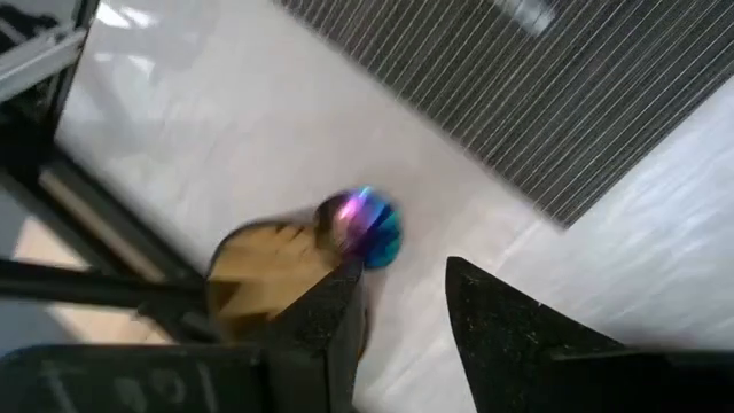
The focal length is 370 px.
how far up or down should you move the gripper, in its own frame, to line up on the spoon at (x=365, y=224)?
down by 53 mm
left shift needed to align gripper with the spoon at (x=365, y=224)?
yes
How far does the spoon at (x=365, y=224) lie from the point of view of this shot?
281 mm
